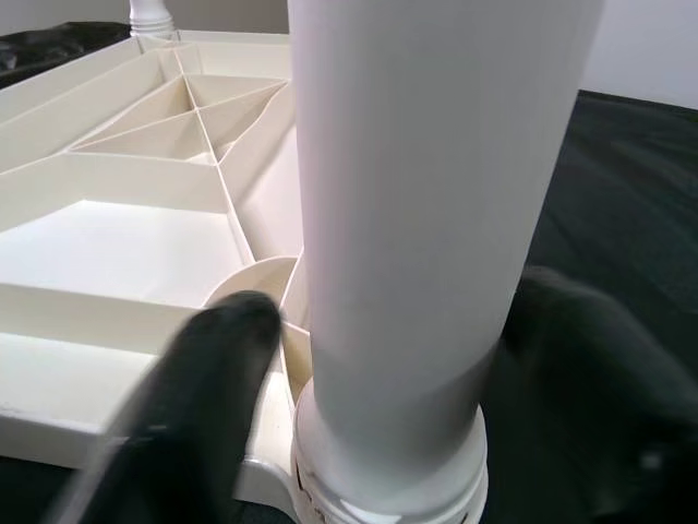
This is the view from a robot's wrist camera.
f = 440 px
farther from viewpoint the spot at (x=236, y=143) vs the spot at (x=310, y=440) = the spot at (x=236, y=143)
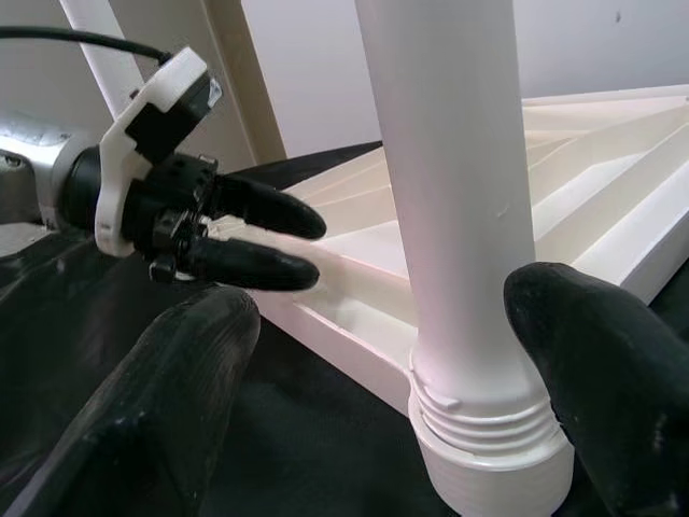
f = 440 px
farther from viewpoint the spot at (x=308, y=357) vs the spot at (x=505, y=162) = the spot at (x=308, y=357)
